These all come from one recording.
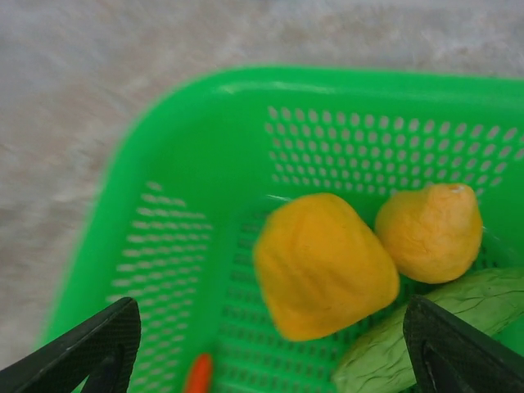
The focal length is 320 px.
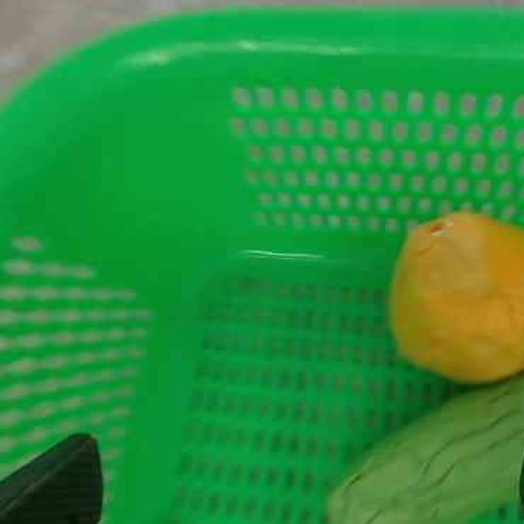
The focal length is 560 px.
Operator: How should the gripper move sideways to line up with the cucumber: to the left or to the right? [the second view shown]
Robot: right
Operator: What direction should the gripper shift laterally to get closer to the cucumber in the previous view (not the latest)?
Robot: right
